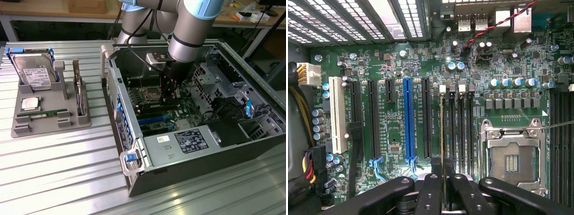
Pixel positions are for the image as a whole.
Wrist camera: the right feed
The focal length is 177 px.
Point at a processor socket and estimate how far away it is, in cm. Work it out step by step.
Position in the image: (510, 156)
Edge pixels: (486, 158), (545, 156)
Apparent size = sqrt((545 - 486)^2 + (158 - 156)^2) = 59 px
True size ≈ 6.8 cm
Depth = focal length * true size / apparent size = 177 * 6.8 / 59 = 20.4 cm
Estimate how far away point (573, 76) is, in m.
0.196
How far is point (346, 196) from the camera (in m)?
0.214
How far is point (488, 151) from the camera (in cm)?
20.2
